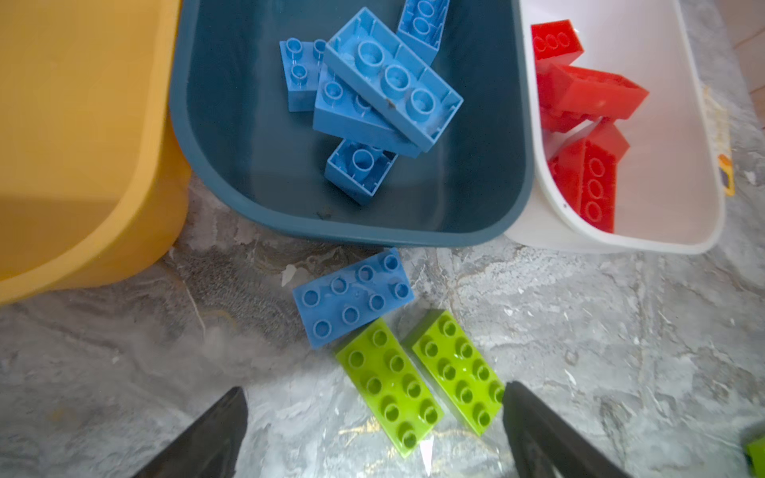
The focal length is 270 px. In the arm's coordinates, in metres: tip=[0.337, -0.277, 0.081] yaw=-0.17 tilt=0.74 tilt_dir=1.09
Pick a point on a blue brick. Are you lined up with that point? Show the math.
Blue brick: pixel (354, 300)
Spot straight below the gripper: (346, 372)
Error right in the image: about 0.002 m
Error up in the image: about 0.035 m
Image right, in the arm's axes = (cos(yaw), sin(yaw)) = (cos(-0.17), sin(-0.17)) = (0.986, -0.169)
Image up, in the arm's axes = (-sin(yaw), cos(yaw)) = (0.169, 0.986)
Move = error right * image right + error up * image up = 0.002 * (0.986, -0.169) + 0.035 * (0.169, 0.986) = (0.008, 0.034) m
Goal = tip + move = (0.337, -0.277) + (0.008, 0.034) = (0.345, -0.243) m
Distance to move = sqrt(0.008^2 + 0.034^2) = 0.035 m
Lined up (within 0.02 m)? 0.035 >= 0.02, so no
